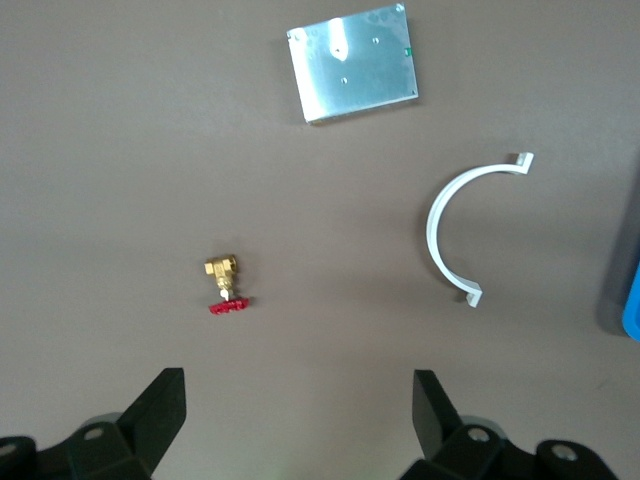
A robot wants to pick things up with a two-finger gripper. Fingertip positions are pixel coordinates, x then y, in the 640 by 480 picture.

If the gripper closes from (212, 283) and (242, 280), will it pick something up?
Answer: Yes

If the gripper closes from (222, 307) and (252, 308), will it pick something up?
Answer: No

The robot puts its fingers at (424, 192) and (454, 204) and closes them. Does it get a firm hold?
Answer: Yes

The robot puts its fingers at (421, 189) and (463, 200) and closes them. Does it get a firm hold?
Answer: Yes

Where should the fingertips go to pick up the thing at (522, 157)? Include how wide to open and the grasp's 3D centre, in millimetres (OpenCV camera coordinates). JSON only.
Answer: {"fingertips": [[421, 210], [444, 216]], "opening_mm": 31, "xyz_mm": [139, -39, 491]}

